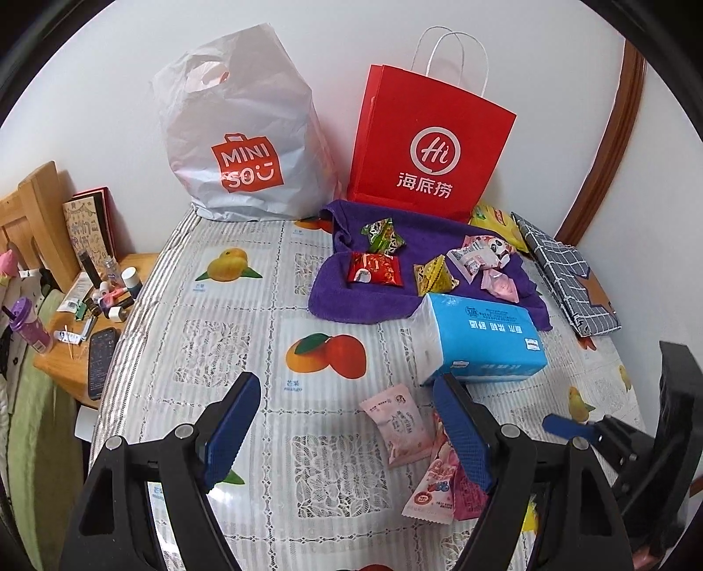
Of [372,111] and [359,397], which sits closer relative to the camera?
[359,397]

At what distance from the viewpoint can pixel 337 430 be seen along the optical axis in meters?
0.23

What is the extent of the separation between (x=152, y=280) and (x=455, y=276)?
0.44 meters

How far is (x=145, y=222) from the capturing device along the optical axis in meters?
0.51

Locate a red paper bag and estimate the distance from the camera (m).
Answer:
[429, 145], 0.351 m

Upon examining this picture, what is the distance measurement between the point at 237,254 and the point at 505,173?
1.966 feet

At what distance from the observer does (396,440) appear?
0.21 meters

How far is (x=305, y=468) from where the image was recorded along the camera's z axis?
0.640 feet

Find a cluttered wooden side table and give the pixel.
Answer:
(62,347)

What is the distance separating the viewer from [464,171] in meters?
0.38

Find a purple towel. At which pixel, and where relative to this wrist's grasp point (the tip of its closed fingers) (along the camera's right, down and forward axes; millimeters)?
[374, 303], offset (30, -36, 160)

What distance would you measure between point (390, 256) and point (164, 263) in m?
0.32

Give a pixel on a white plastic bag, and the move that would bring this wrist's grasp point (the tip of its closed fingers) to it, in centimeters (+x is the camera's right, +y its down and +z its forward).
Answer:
(246, 132), offset (-12.6, -25.3, 14.2)

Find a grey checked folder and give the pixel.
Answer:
[567,275]

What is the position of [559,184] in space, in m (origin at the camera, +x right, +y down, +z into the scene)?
(0.587, -0.332, 0.514)

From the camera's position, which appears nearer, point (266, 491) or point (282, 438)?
point (266, 491)

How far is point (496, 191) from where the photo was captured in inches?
21.21

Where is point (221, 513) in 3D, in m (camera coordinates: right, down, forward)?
(-0.101, 0.168, 0.151)

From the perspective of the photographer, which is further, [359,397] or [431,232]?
[431,232]

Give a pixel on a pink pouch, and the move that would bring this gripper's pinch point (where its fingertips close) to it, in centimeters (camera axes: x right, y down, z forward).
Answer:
(437,488), offset (7.0, 10.5, 3.3)

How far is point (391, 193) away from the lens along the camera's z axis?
42.2cm

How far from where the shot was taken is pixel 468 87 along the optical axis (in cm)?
35.9

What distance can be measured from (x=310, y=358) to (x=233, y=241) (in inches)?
8.59
